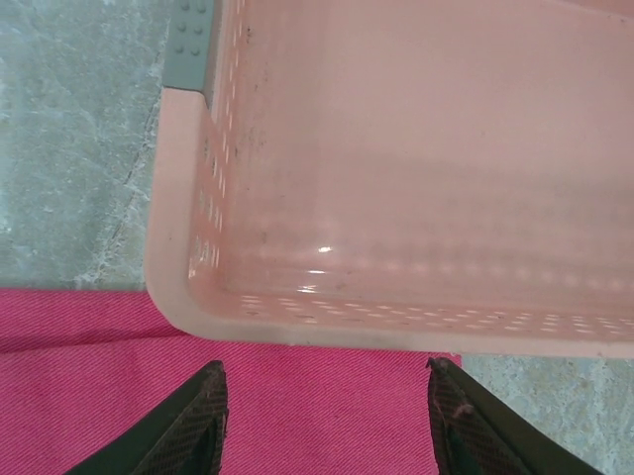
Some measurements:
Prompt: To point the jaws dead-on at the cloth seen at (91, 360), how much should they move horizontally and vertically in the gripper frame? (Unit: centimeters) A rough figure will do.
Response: left 10 and down 5

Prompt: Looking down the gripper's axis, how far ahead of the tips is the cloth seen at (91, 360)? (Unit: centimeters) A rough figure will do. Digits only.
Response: 5

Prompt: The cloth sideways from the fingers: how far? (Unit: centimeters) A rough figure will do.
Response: left 10

